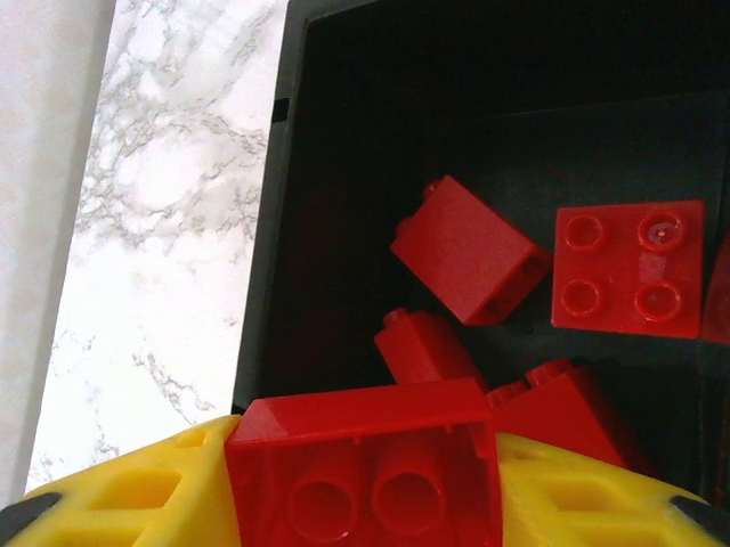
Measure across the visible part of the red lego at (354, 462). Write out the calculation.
Real size ≈ 4.6 cm
Endpoints: (227, 462), (497, 462)
Size in the image = 497 - 227 = 270 px
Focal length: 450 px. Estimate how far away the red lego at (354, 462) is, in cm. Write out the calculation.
Depth = focal length × real size / size in the image = 450 × 4.6 / 270 = 7.7 cm
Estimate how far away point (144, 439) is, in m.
0.297
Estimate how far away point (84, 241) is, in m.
0.381
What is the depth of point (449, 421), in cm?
7.6
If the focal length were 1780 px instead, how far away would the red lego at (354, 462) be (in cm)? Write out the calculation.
Depth = focal length × real size / size in the image = 1780 × 4.6 / 270 = 30.3 cm
